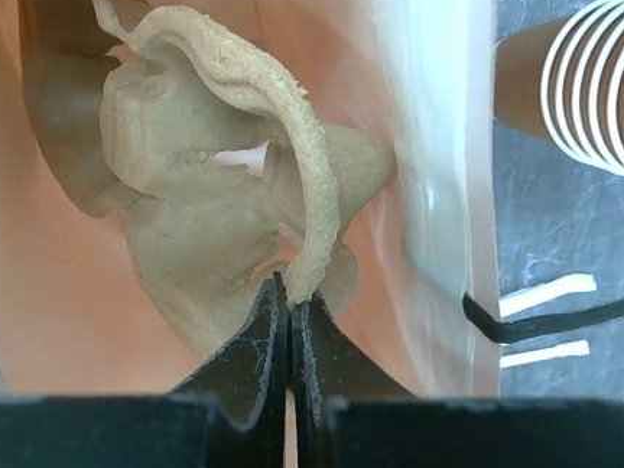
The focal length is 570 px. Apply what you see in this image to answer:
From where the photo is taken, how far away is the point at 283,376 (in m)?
0.09

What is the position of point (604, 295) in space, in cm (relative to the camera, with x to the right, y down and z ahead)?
(23.4, 4.9, 45.6)

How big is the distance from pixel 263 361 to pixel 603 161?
24.3cm

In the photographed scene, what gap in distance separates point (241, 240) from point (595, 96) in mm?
179

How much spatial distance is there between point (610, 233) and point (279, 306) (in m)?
0.39

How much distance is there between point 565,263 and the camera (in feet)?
1.44

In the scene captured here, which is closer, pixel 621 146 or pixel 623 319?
pixel 621 146

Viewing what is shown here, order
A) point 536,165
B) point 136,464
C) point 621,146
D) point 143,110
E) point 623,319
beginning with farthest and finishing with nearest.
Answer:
point 623,319 → point 536,165 → point 621,146 → point 143,110 → point 136,464

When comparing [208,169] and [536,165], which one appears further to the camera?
[536,165]

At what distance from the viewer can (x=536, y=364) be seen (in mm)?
459

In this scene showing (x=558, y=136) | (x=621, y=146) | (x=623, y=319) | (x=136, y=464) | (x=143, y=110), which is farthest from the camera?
(x=623, y=319)

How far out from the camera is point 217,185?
0.19 m

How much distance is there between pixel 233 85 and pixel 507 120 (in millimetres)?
268

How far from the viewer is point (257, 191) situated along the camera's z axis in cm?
18.8

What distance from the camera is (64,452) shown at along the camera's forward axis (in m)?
0.03

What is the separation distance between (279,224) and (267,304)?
0.06 m

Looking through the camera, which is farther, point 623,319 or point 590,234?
point 623,319

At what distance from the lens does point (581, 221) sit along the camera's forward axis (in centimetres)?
43.1

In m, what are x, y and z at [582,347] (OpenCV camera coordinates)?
(0.216, 0.090, 0.455)

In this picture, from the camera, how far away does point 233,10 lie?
1.052ft

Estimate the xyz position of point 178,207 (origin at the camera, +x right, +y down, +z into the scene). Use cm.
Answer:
(-4.5, -0.9, 19.0)

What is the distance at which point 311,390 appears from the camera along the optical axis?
0.08 m

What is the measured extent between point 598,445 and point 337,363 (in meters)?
0.06
